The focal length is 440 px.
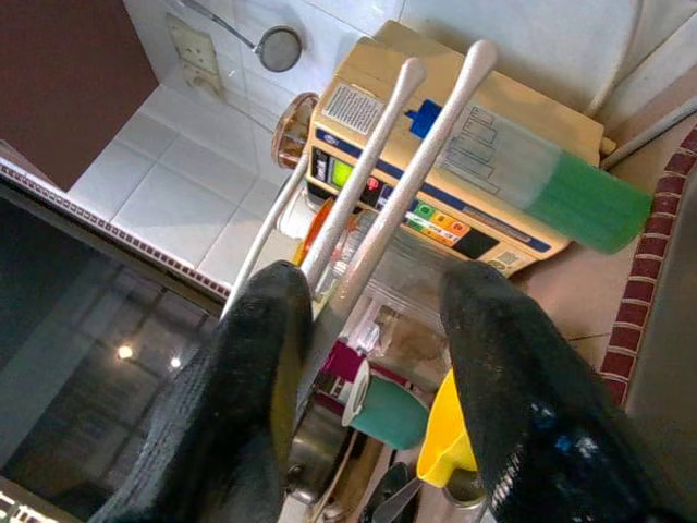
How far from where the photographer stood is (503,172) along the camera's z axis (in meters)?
0.335

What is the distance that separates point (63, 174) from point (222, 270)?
37.0cm

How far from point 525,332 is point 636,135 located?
0.422 metres

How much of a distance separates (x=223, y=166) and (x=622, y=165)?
81.3cm

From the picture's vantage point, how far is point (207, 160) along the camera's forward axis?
39.46 inches

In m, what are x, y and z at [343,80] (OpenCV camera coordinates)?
(-0.004, -0.166, 0.413)

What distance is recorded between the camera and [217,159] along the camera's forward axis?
1.002 m

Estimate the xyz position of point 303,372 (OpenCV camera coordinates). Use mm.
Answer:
(-9, 23, 85)

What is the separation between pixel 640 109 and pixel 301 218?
49.7cm

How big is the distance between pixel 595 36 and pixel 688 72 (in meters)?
0.082

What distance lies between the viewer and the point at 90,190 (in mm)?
1014

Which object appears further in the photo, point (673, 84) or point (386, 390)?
point (386, 390)

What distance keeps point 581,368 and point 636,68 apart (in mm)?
437

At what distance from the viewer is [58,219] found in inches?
42.17

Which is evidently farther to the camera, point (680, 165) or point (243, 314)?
point (680, 165)

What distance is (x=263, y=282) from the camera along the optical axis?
81 mm

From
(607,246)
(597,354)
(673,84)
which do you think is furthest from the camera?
(673,84)

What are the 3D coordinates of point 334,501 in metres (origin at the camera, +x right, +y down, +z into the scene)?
(-0.022, 0.428, 0.750)

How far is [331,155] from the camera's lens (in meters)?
0.450

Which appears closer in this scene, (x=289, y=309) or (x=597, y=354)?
(x=289, y=309)

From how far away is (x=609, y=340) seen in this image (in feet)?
0.978

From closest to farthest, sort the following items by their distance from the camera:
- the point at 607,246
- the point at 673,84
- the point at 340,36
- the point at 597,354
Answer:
the point at 597,354
the point at 607,246
the point at 673,84
the point at 340,36

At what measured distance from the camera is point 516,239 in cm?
40.6
